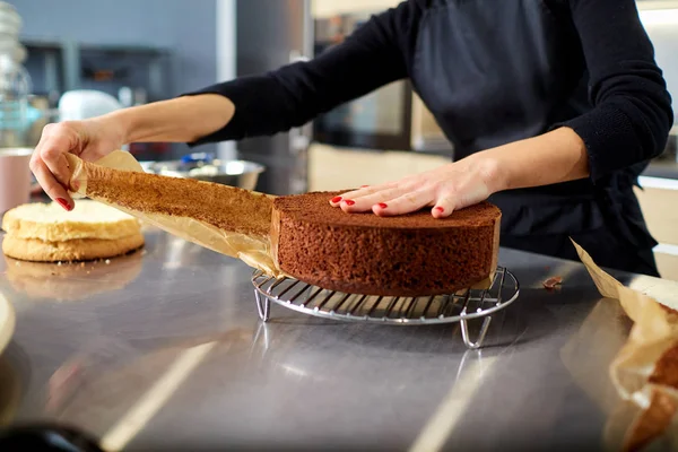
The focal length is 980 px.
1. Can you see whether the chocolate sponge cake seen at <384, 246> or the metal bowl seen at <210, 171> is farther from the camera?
Probably the metal bowl.
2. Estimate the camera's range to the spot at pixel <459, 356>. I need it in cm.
About 88.9 cm.
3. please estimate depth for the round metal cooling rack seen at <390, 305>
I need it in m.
Maybe 0.979 m.
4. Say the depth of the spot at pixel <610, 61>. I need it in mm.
Estimated at 1124 mm.
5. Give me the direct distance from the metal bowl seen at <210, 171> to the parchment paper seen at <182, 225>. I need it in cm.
I'd say 36.6 cm.
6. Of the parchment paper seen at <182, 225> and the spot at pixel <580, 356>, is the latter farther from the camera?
No.
